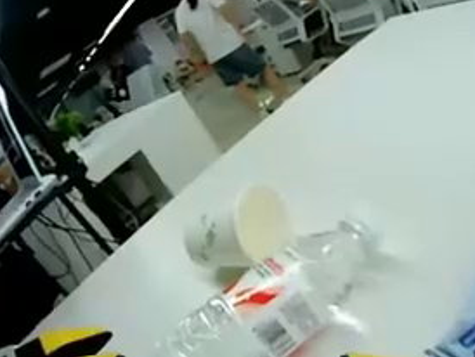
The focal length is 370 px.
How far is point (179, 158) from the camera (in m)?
2.107
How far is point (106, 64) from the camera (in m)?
4.862
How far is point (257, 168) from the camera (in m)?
0.518
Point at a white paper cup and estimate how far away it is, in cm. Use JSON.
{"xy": [240, 233], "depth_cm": 29.1}
